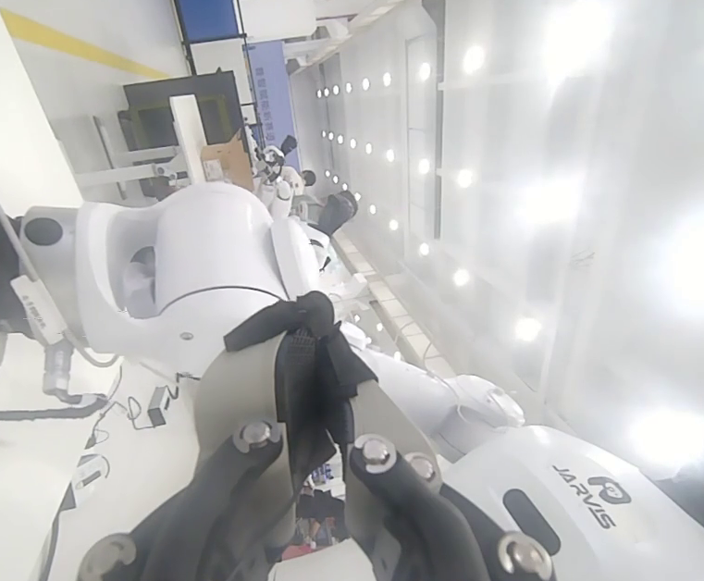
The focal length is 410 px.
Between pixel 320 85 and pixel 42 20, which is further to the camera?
pixel 320 85

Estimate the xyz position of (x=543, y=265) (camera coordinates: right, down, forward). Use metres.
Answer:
(2.239, -0.231, 5.130)

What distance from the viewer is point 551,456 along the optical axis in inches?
16.64

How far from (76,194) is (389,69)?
7395 millimetres

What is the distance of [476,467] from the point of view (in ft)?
1.50

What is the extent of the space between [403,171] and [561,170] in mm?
3014

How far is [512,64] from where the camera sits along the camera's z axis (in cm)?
528.6

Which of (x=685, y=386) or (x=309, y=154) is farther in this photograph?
(x=309, y=154)

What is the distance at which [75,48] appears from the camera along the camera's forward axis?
2.53 m

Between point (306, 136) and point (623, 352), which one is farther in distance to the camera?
point (306, 136)

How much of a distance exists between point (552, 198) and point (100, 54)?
4.45 meters

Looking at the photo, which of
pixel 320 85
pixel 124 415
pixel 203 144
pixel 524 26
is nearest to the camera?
pixel 124 415

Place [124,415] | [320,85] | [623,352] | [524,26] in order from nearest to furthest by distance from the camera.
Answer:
1. [124,415]
2. [623,352]
3. [524,26]
4. [320,85]

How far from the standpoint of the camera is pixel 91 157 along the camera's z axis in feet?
7.71

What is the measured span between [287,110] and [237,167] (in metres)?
4.49

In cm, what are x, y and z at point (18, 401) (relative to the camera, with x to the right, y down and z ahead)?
(-34.4, 11.6, 39.1)

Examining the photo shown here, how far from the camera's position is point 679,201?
387.7cm

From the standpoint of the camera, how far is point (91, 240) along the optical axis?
19.5 cm

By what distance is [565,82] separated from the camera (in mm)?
4709

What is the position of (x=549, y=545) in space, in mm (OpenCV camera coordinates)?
(173, 227, 348)

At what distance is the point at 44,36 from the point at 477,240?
5.12 m

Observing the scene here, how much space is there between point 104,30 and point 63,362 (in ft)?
12.60

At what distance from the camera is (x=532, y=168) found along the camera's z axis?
514.2 cm
